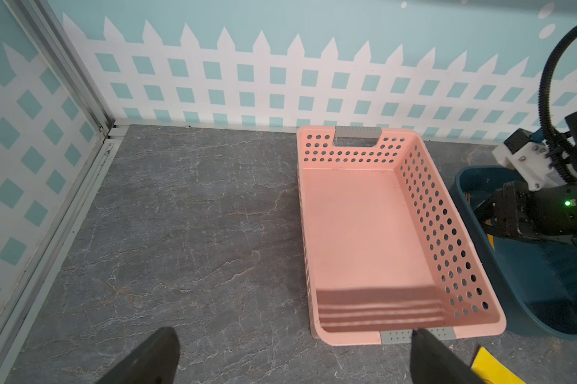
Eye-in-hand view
The basket seen at 397,277 sits on which side of the fingers, left or right? Answer in JSON.
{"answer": "right"}

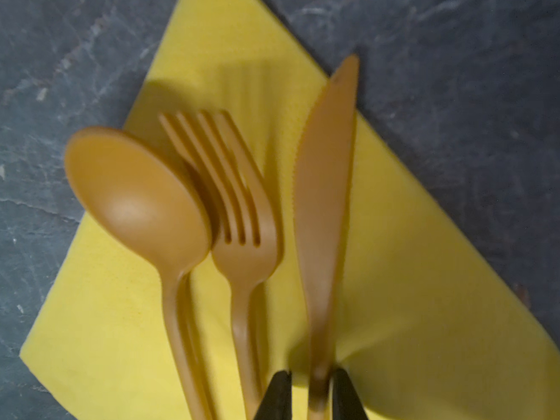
The spoon seen at 137,194 sits on which side of the fingers, left or right? Answer in JSON.
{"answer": "left"}

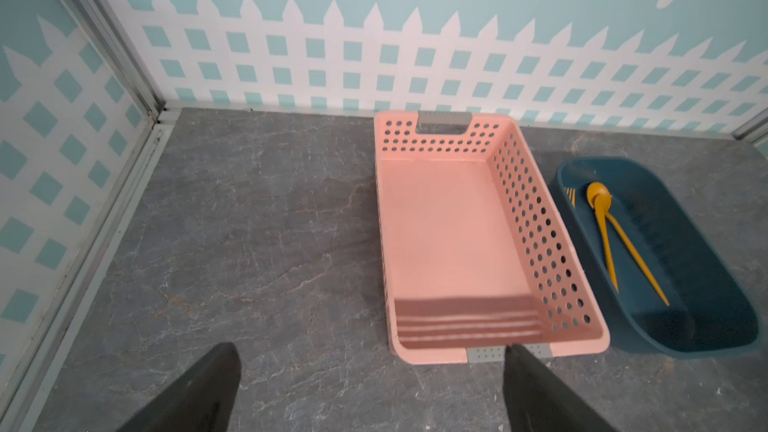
The pink basket seen at 486,285 sits on which side of the fingers, left or right? Answer in JSON.
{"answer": "right"}

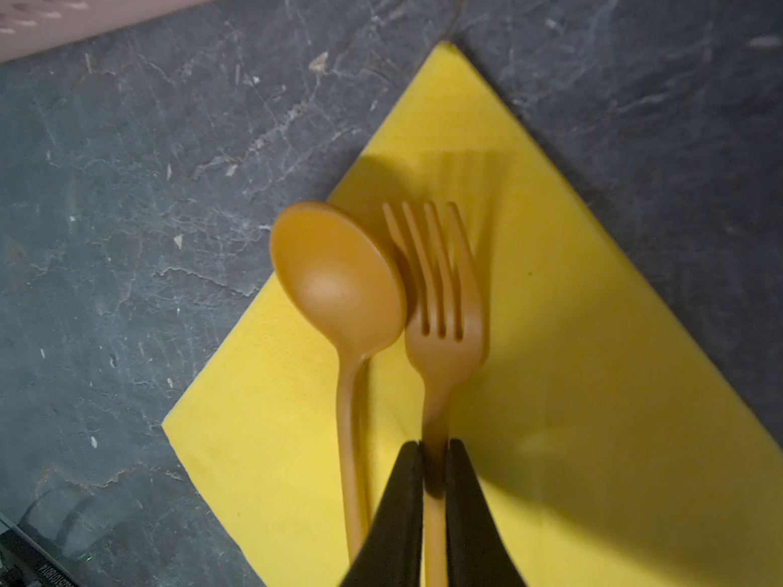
The spoon seen at 337,273 sits on which side of the fingers, left or right? Answer in JSON.
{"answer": "left"}

